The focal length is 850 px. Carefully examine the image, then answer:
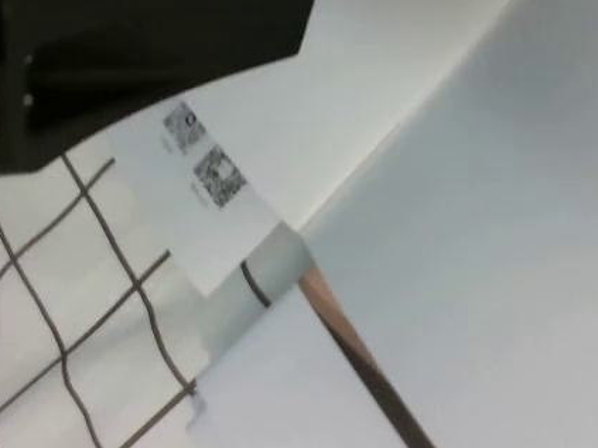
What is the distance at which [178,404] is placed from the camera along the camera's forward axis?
28.5 centimetres

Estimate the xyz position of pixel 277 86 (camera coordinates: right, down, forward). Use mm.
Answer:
(-7, -43, 270)

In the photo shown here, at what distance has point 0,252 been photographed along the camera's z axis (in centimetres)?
34.5

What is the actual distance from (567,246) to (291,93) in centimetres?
10.0

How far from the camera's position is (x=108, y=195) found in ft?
1.059

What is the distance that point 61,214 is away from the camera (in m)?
0.333

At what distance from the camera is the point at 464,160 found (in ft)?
0.765

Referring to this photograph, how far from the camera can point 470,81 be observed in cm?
24.0

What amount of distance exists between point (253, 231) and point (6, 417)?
123mm

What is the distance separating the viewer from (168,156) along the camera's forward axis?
12.30 inches

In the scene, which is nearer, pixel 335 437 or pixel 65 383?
pixel 335 437

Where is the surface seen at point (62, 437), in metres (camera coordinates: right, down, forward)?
(-0.083, 0.076, 0.307)

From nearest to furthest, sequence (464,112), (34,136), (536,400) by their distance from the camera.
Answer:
(34,136) < (536,400) < (464,112)

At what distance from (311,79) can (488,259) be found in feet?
0.269

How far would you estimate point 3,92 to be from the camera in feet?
0.504

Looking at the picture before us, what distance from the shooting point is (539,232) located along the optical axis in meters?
0.215

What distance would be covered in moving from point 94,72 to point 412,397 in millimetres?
120

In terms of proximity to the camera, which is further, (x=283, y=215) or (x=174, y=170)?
(x=174, y=170)

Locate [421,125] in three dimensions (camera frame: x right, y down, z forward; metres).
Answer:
(0.035, -0.028, 0.245)

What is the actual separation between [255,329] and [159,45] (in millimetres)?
122

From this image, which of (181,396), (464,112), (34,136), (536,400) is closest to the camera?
(34,136)

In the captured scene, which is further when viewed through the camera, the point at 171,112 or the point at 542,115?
the point at 171,112
